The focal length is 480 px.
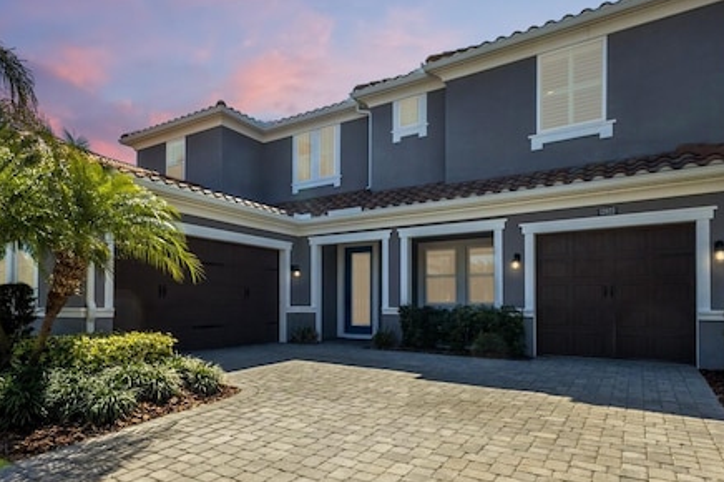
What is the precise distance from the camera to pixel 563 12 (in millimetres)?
11577

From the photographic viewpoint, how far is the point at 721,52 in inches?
415

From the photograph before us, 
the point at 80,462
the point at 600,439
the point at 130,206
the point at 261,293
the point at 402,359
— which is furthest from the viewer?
the point at 261,293

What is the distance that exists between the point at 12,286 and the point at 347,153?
10436 mm

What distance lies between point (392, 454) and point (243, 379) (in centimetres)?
389

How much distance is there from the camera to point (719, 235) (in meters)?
9.07

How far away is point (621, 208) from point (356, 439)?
7.70 metres

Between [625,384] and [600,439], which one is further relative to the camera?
[625,384]

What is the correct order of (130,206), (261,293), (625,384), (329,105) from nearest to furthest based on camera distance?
(130,206) → (625,384) → (261,293) → (329,105)

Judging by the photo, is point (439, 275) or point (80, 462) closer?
point (80, 462)

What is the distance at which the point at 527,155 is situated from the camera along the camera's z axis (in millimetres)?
12124

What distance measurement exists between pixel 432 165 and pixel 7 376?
11.1 m

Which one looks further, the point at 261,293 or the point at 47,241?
the point at 261,293

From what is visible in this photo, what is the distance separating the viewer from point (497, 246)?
36.0 feet

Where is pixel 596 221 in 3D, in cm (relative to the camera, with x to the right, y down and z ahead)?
(462, -35, 1003)

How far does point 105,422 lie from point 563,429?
16.3ft

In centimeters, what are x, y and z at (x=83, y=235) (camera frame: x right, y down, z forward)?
(-337, -7, 547)

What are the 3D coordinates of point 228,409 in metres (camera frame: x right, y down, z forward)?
(-1.67, 2.09, 5.66)

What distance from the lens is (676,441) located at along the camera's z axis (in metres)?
4.97

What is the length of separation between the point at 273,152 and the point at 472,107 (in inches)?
276

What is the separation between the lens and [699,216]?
9205mm

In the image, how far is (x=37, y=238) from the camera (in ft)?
17.3

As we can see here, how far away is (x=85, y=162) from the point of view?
559cm
